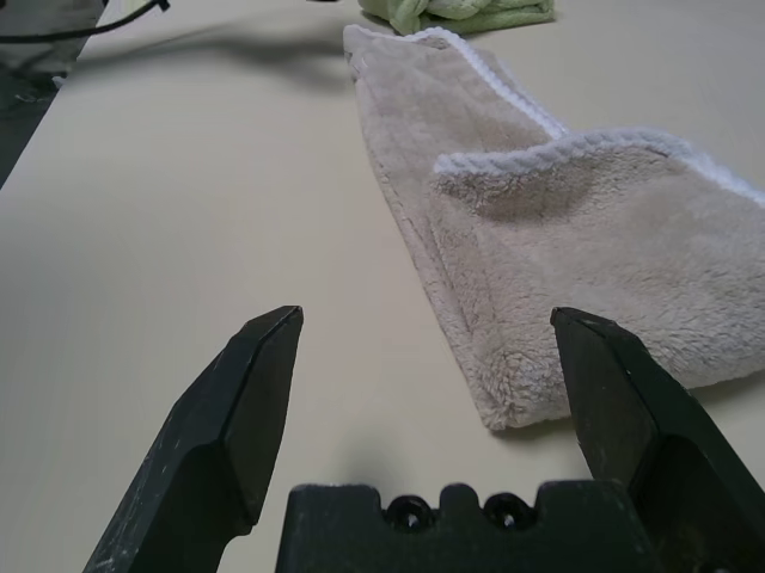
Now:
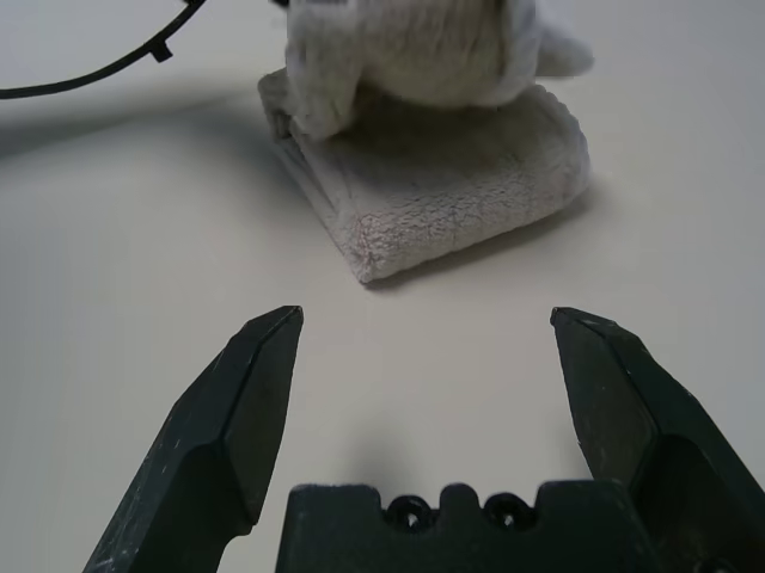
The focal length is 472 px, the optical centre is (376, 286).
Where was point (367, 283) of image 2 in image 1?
[494, 425]
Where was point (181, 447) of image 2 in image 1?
on the gripper
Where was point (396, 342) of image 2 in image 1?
hidden
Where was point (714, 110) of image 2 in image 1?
out of view
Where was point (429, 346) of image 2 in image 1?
hidden
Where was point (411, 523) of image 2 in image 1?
on the gripper
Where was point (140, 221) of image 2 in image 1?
[230, 295]
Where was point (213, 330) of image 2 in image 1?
[297, 462]
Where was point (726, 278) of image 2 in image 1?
out of view
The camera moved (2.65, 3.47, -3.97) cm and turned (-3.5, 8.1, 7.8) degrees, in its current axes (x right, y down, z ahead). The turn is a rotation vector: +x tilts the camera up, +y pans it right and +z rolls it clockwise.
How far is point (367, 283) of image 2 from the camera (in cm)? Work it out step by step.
In image 1: (494, 425)
Lens distortion: small
Corrected for the turn = (494, 425) rotated by (3.5, -8.1, -7.8) degrees = (439, 379)
Parallax in y = 379 - 283 = 96 px
Pixels from centre = 379 - 286 = 93 px
Depth = (focal length · move down - pixels from centre · move ahead) / parallax = (472 · 3.47 - 93 · (-3.97)) / 96 = (1637.84 - (-369.21)) / 96 = 2007.05 / 96 = 20.9 cm
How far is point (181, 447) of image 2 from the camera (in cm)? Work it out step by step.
In image 1: it moves with the camera, so can't triangulate
Depth ≈ 7.3 cm
